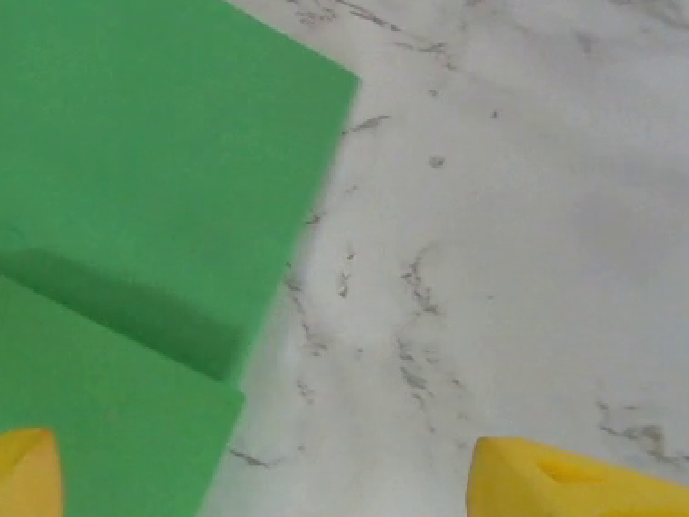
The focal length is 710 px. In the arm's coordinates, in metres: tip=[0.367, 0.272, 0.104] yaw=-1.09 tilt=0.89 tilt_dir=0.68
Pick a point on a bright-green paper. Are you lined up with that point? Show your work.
Bright-green paper: at (123, 140)
Going straight down, the gripper lands at: (357, 496)
Gap right in the image ≈ -0.048 m
Gap up in the image ≈ 0.081 m
Image right, in the arm's axes = (cos(yaw), sin(yaw)) = (cos(-1.09), sin(-1.09)) = (0.462, -0.887)
Image up, in the arm's axes = (-sin(yaw), cos(yaw)) = (0.887, 0.462)
Move = gap right * image right + gap up * image up = -0.048 * (0.462, -0.887) + 0.081 * (0.887, 0.462) = (0.050, 0.080) m
New position = tip + move = (0.367, 0.272) + (0.050, 0.080) = (0.417, 0.352) m
Length of the move = sqrt(0.050^2 + 0.080^2) = 0.094 m
Lined up (within 0.02 m)? 0.094 >= 0.02, so no
